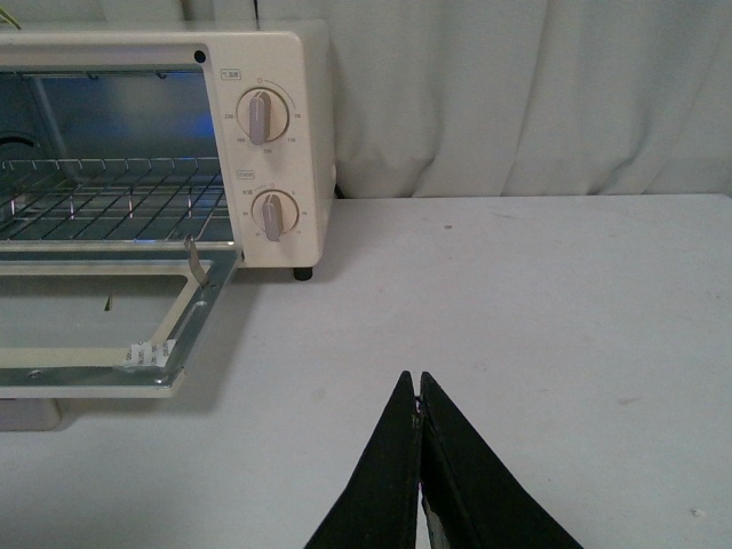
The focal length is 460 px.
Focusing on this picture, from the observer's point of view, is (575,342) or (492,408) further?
(575,342)

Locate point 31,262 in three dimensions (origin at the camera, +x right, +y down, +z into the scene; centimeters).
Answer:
(-26.8, -1.4, 36.1)

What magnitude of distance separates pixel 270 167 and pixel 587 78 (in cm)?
37.6

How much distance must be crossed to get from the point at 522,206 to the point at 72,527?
0.51 m

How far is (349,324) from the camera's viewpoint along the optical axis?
36.3cm

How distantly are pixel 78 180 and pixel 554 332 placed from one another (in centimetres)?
53.4

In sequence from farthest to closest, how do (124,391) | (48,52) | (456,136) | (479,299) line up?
(456,136) > (479,299) > (48,52) > (124,391)

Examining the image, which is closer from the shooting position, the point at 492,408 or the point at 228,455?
the point at 228,455

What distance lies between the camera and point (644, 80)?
0.49 m

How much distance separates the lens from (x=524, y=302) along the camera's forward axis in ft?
1.28

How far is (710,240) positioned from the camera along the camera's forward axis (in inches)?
18.80

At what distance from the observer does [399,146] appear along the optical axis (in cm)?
53.2

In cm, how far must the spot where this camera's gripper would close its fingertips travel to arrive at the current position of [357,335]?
25.2

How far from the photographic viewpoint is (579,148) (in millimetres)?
540

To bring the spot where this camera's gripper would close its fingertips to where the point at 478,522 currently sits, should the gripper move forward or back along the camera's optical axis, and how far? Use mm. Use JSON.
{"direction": "back", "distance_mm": 40}

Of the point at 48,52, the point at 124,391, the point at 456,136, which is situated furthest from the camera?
the point at 456,136

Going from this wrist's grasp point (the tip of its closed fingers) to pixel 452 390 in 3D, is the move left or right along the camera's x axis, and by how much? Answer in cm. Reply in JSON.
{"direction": "right", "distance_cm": 5.0}

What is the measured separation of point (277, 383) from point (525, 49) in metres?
0.41

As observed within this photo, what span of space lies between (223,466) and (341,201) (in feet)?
1.23

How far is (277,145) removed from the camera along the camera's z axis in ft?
1.07

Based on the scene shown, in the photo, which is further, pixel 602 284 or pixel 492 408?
pixel 602 284

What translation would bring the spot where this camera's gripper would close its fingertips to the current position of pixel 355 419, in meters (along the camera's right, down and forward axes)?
(-0.015, 0.064, 0.184)

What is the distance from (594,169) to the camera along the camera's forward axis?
55.6cm

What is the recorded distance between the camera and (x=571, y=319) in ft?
1.21

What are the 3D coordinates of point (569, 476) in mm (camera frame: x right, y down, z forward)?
(112, 108, 250)

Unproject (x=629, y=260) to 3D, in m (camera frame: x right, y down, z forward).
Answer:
(0.261, -0.020, 0.448)

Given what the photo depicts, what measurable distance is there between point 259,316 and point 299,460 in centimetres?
14.2
